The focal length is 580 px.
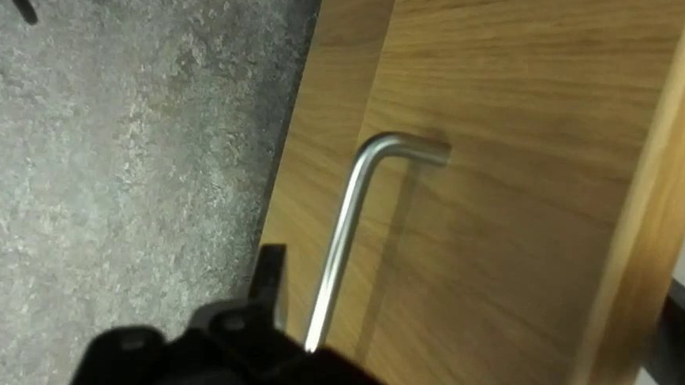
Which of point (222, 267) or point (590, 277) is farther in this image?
point (222, 267)

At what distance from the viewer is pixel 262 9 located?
2.892 feet

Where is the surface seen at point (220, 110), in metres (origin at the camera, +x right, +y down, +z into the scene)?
(-0.189, -0.127, 0.891)

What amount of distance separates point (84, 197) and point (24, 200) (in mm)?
78

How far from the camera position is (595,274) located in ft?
0.43

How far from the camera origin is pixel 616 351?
0.430 ft

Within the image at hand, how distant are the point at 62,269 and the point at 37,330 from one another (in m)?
0.10

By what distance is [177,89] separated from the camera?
2.818ft

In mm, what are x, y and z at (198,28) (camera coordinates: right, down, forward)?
(-213, -244, 851)

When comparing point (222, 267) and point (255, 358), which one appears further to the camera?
point (222, 267)

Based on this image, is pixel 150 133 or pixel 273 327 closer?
pixel 273 327

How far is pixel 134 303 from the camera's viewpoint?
0.91 meters

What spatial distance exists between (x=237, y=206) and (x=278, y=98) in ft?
0.61

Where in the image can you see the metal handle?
(338,244)

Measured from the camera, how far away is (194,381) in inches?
4.38

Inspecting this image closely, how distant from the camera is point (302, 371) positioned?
93 millimetres

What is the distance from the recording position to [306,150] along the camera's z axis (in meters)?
0.78

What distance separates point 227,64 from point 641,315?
32.18 inches
